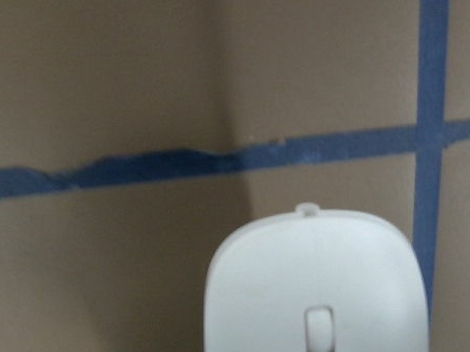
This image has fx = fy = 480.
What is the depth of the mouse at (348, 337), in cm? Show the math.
Actual size ≈ 6.1 cm
Edge pixels: (205, 337), (428, 337)
Apparent size = 428 - 205 = 223 px
Depth = focal length * actual size / apparent size = 480 * 6.1 / 223 = 13.1 cm
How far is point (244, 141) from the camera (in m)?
0.157
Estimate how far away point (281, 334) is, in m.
0.125
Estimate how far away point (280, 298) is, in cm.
12.3
